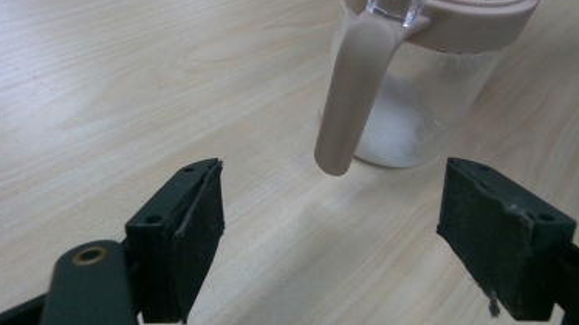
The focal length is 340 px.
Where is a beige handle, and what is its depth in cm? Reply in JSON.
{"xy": [375, 34], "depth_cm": 11.0}
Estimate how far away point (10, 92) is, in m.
0.19
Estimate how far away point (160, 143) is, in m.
0.18
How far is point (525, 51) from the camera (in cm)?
29.3
